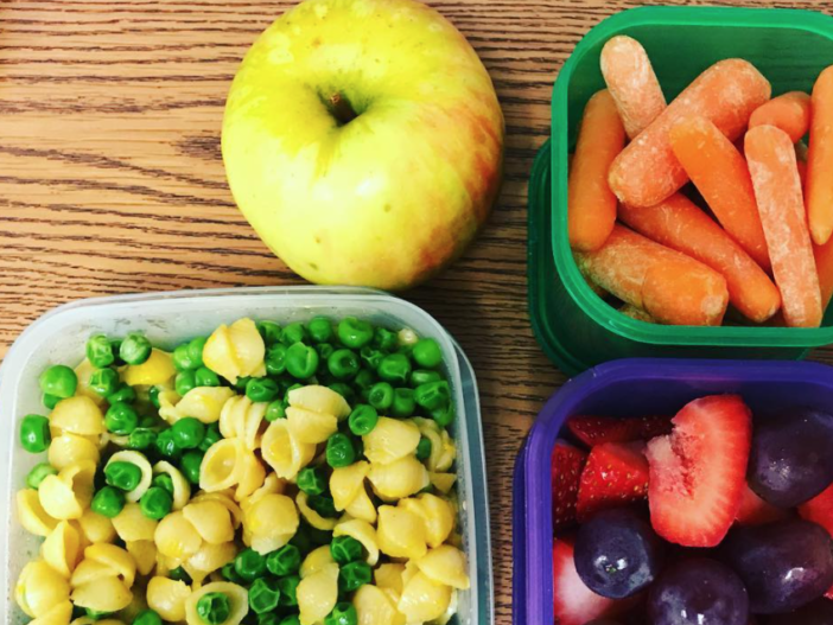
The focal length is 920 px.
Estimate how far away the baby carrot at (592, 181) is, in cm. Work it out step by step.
Endpoints: (605, 89), (585, 253)
Physical span ~ 4.5 cm
Span in the image = sqrt((605 - 585)**2 + (253 - 89)**2) = 165 px
Depth = focal length * physical span / span in the image = 920 * 4.5 / 165 = 25.1 cm
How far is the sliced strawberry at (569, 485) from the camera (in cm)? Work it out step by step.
Endpoints: (571, 444), (556, 530)
Physical span ~ 2.4 cm
Span in the image = sqrt((571 - 556)**2 + (530 - 444)**2) = 87 px
Depth = focal length * physical span / span in the image = 920 * 2.4 / 87 = 25.4 cm
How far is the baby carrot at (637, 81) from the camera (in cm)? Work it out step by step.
Endpoints: (612, 37), (649, 124)
Physical span ~ 2.5 cm
Span in the image = sqrt((649 - 612)**2 + (124 - 37)**2) = 95 px
Depth = focal length * physical span / span in the image = 920 * 2.5 / 95 = 24.2 cm
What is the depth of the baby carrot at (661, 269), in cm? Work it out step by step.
Endpoints: (577, 254), (720, 325)
Physical span ~ 4.1 cm
Span in the image = sqrt((720 - 577)**2 + (325 - 254)**2) = 160 px
Depth = focal length * physical span / span in the image = 920 * 4.1 / 160 = 23.6 cm
